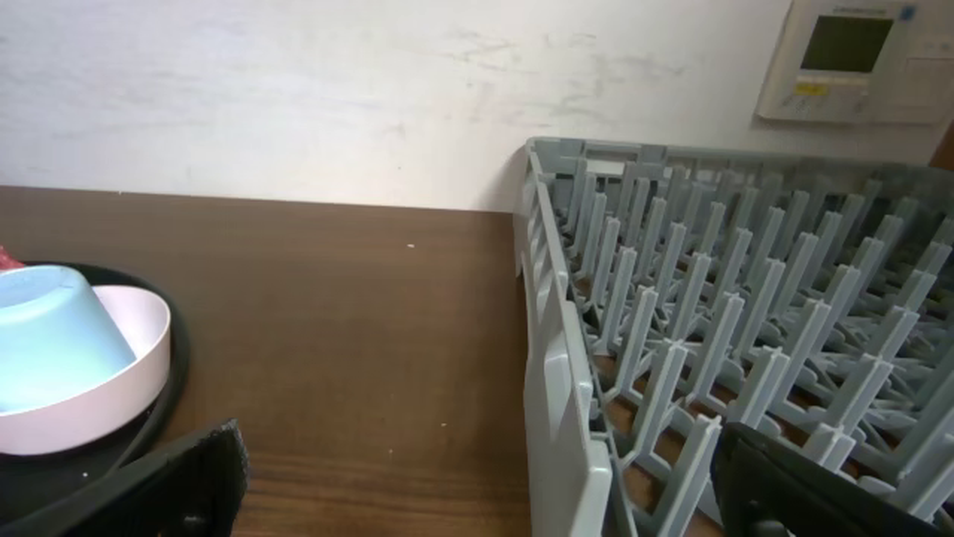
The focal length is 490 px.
If the gripper must move toward the light-blue cup at [64, 348], should it shift right or left in this view?
left

If you kept only the pixel columns with index above width / 2, would the part of the dishwasher rack at [753, 330] still be visible?
yes

Moving the light-blue cup at [64, 348] which way, left or right, would make it less off-centre in the picture?
right

Would the test x < width / 2 evaluate to true for the dishwasher rack at [753, 330]?
no

